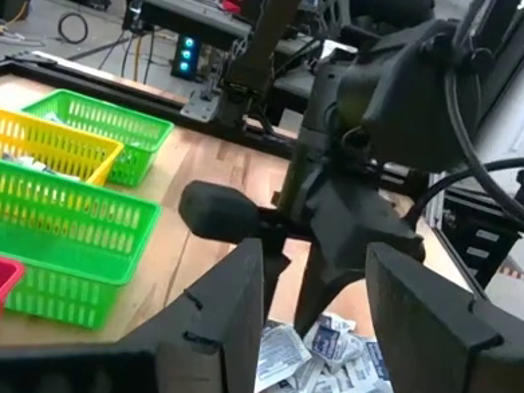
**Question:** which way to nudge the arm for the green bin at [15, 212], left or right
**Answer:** Pretty sure it's left.

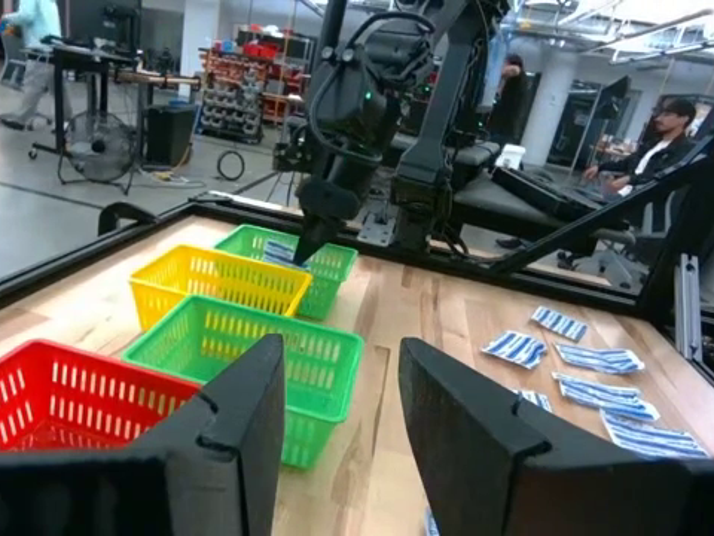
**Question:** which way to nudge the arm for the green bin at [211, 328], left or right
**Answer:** Pretty sure it's left.

